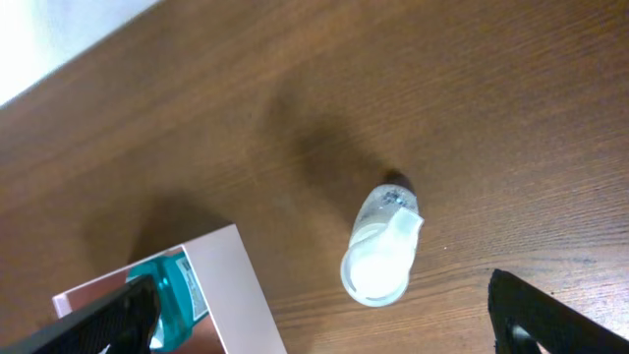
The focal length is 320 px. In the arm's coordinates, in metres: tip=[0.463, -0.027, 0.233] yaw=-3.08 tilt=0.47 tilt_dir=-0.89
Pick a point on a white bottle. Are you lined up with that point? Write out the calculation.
White bottle: pixel (381, 258)
Going straight down, the gripper lands at: (380, 198)
Error right in the image: about 0.014 m
Error up in the image: about -0.012 m
Image right, in the arm's axes = (cos(yaw), sin(yaw)) = (cos(-3.08), sin(-3.08)) = (-0.998, -0.062)
Image up, in the arm's axes = (-sin(yaw), cos(yaw)) = (0.062, -0.998)
Move = error right * image right + error up * image up = 0.014 * (-0.998, -0.062) + (-0.012) * (0.062, -0.998) = (-0.015, 0.011) m
New position = tip + move = (0.463, -0.027) + (-0.015, 0.011) = (0.448, -0.016) m
Distance to move = sqrt((-0.015)^2 + 0.011^2) = 0.019 m
Lined up (within 0.02 m)? 0.019 < 0.02, so yes
